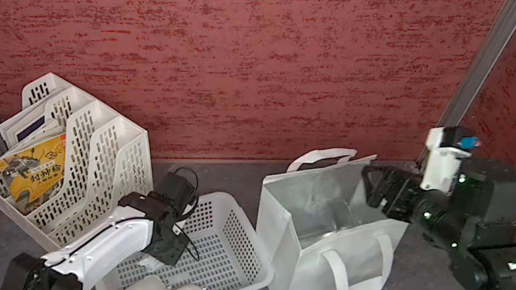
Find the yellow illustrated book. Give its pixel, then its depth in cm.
(31, 174), 98.0 cm
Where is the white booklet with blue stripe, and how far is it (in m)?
(34, 128), 0.964 m
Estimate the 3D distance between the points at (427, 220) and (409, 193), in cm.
4.7
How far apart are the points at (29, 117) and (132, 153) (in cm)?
26.9
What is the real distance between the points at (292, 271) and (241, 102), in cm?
50.1
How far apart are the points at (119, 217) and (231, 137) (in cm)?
63.7
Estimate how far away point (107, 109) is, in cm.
97.2
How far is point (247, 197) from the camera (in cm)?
115.6
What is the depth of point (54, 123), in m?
0.993
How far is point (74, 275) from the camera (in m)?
0.517
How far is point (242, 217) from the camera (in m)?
0.983
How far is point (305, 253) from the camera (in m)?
0.757
